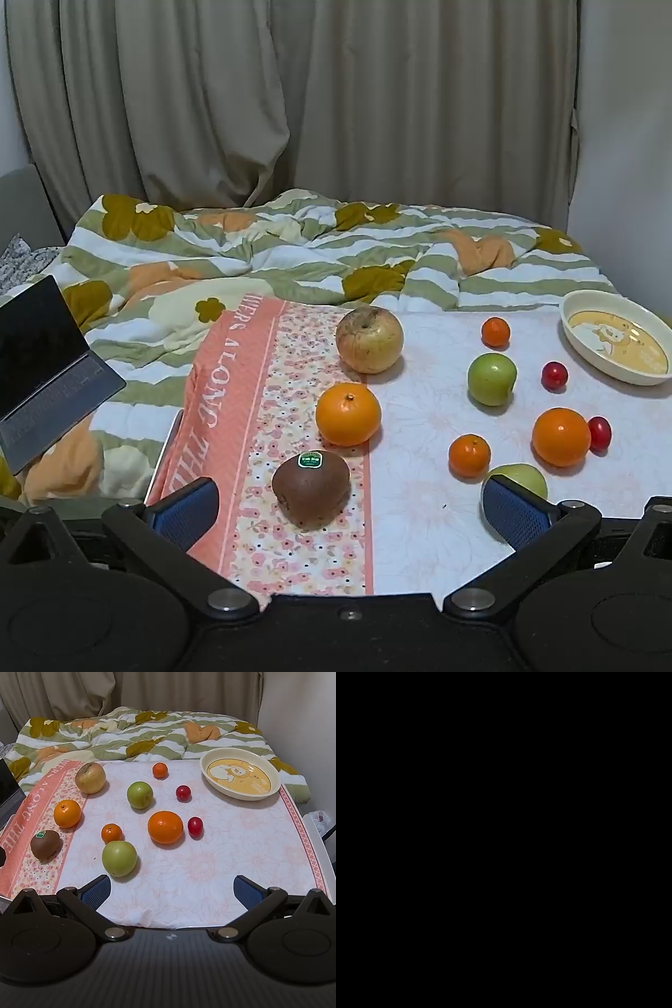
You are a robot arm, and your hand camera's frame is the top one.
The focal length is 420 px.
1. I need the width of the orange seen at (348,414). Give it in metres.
0.057
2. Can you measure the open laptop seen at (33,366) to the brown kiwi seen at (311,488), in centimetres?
78.1
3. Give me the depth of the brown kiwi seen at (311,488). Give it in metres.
0.304
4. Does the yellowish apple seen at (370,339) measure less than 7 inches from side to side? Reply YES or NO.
YES
